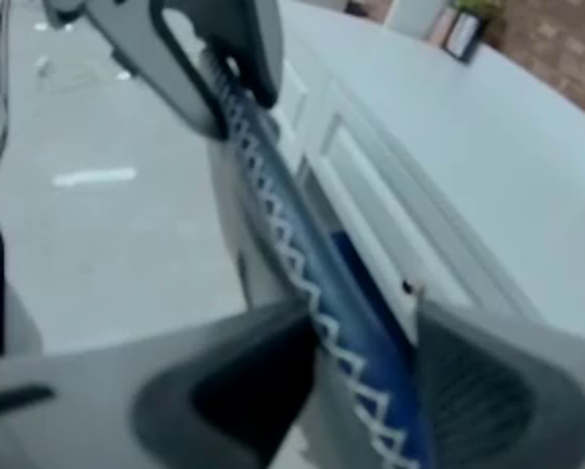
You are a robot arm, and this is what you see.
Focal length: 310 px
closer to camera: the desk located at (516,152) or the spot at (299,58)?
the desk located at (516,152)
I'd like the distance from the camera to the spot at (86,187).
about 40.1 inches
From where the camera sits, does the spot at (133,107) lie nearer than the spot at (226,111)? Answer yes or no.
no
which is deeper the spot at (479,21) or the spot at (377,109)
the spot at (479,21)
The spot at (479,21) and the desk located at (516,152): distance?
about 22.2 inches
